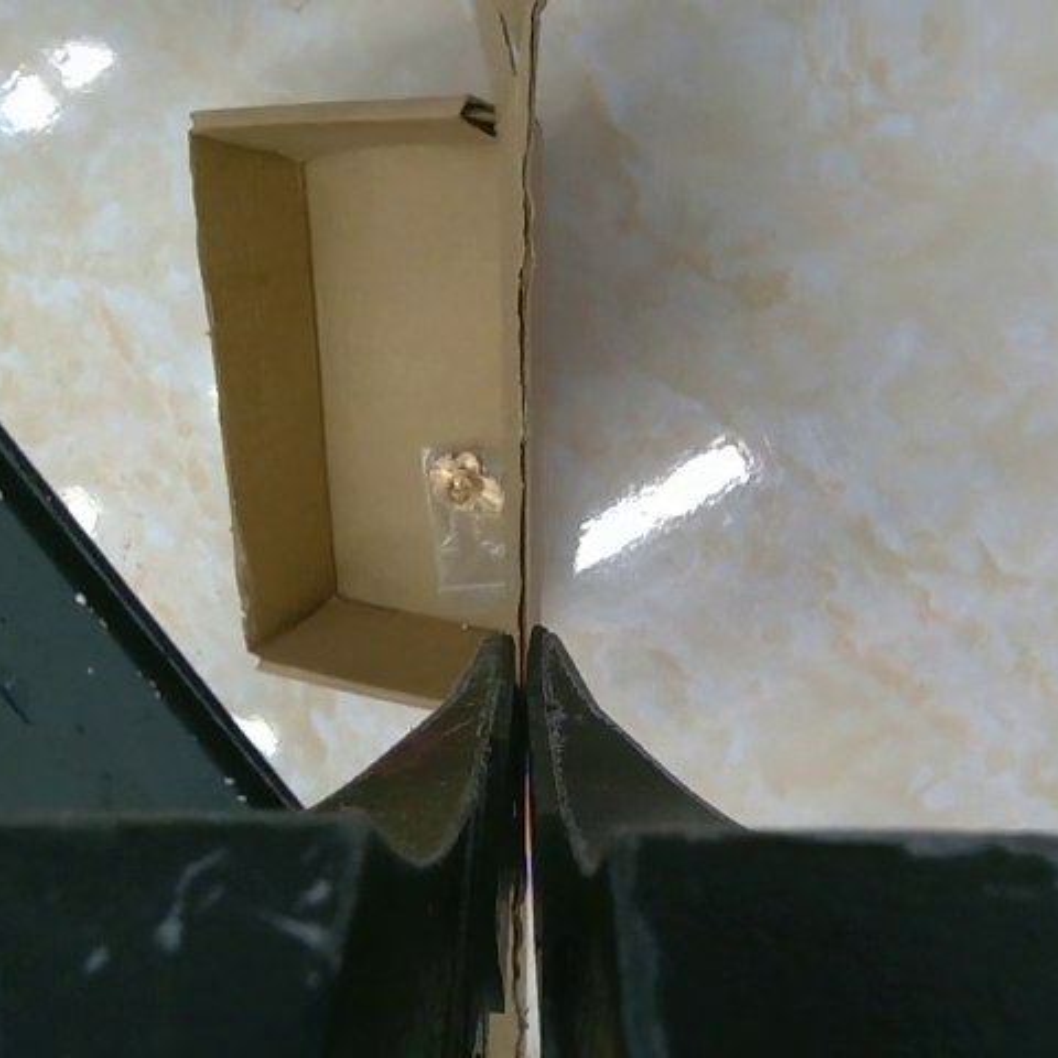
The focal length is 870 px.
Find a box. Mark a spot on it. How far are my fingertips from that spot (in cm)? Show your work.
Where the fingertips would meet: pixel (524, 653), depth ≈ 14.9 cm
Box: pixel (362, 225), depth ≈ 29.8 cm
Forward = object depth - fingertip depth = 29.8 - 14.9 = 14.9 cm
Right of the fingertips ≈ -6.0 cm
Down from the fingertips ≈ -12.8 cm
Total distance = √(forward² + right² + down²) = √(14.9² + (-6.0)² + (-12.8)²) = 20.5 cm
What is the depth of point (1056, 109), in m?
0.275
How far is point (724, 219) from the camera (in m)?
0.295
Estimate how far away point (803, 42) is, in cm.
27.5
